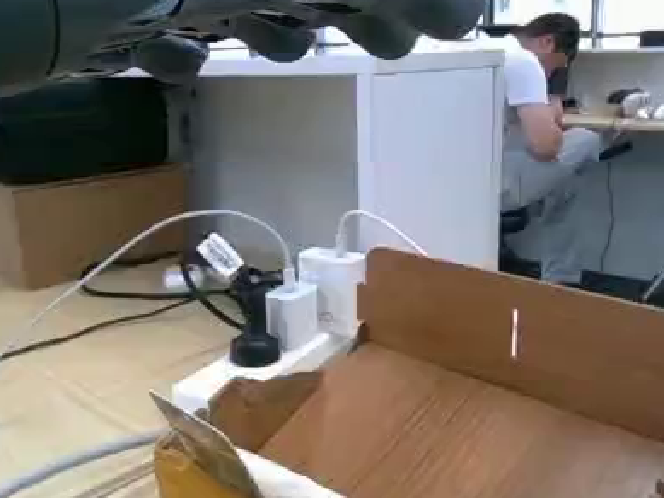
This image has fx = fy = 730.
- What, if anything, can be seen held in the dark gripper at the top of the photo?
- Nothing visible
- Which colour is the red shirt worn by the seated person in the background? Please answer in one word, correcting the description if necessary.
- White
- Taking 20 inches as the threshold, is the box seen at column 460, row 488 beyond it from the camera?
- Nope
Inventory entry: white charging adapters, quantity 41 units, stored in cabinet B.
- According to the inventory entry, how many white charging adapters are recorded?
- The inventory entry records 41 units.
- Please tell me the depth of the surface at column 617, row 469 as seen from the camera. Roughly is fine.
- 13 inches
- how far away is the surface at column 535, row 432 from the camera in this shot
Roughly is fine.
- 14 inches
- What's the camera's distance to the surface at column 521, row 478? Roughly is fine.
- 13 inches
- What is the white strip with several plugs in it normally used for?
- Supplying power to several devices
